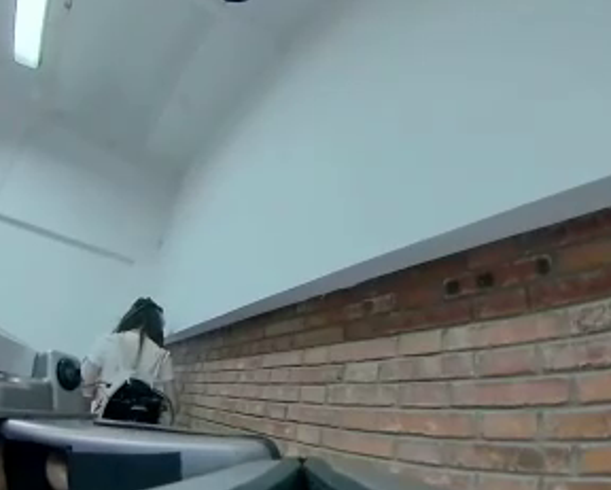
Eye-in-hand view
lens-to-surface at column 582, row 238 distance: 0.51 m
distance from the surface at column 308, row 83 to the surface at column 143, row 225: 2.18 m
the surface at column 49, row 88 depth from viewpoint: 2.26 m
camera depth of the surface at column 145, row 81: 2.32 m
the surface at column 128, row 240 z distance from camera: 2.73 m
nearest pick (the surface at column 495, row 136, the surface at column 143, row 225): the surface at column 495, row 136
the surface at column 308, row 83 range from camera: 1.45 m
